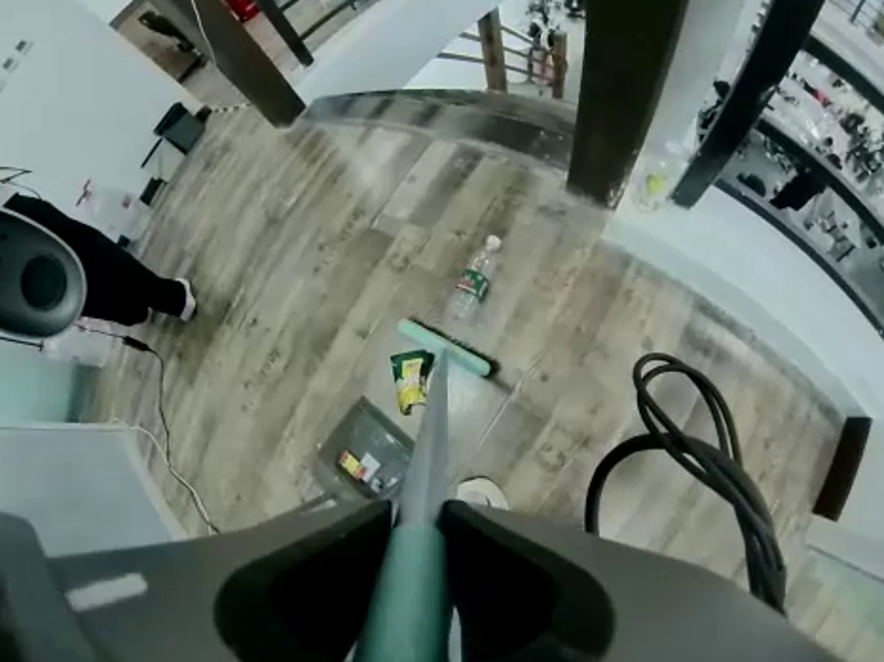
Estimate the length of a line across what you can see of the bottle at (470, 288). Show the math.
Actual span ≈ 24.9 cm
Edges: (455, 320), (497, 237)
Span in pixels = √((497 - 455)² + (320 - 237)²) = 93 px
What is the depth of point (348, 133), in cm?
98.9
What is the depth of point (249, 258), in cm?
104.4
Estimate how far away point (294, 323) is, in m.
0.921
